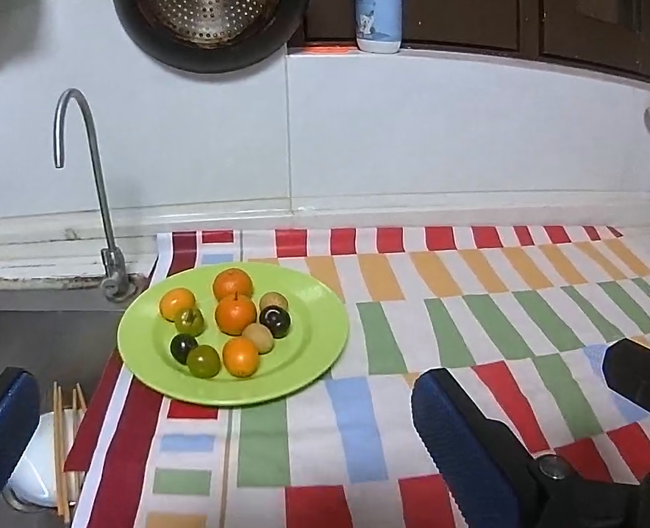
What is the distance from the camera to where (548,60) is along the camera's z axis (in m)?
0.620

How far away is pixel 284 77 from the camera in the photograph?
1.693 ft

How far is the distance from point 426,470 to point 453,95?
0.459m

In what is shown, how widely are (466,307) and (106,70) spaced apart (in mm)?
509

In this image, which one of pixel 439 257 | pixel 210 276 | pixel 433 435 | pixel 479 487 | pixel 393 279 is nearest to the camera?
pixel 479 487

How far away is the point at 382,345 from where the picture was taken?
431 millimetres

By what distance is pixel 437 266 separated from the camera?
567mm

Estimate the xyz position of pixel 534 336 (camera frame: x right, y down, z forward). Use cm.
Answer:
(22.8, 7.7, 44.4)

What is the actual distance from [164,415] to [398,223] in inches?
15.95

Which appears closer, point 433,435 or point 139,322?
point 433,435

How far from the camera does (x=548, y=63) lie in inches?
23.99

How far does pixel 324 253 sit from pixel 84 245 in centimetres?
32.9

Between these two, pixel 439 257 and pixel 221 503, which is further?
pixel 439 257

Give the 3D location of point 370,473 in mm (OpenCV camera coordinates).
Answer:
(39, 150, 303)

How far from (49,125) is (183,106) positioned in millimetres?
183

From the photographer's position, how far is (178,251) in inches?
22.44

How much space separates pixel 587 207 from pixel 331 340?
0.530 metres

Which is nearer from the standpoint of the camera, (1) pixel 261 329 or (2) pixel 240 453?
(2) pixel 240 453

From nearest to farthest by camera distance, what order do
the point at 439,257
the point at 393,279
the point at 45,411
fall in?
1. the point at 45,411
2. the point at 393,279
3. the point at 439,257

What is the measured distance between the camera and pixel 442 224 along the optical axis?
2.071ft

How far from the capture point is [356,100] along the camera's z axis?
54.4 cm

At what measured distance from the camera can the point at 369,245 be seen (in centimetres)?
60.4

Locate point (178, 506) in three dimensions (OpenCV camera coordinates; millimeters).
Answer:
(-91, 167, 265)
